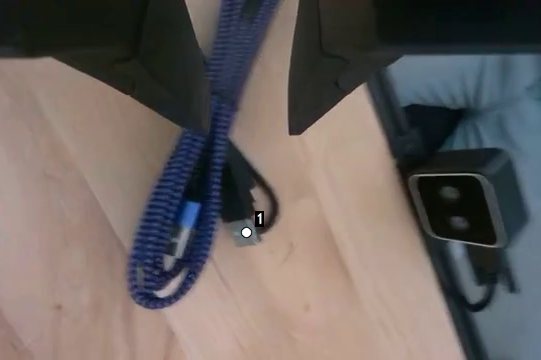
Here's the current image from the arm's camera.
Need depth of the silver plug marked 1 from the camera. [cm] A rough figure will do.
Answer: about 15 cm
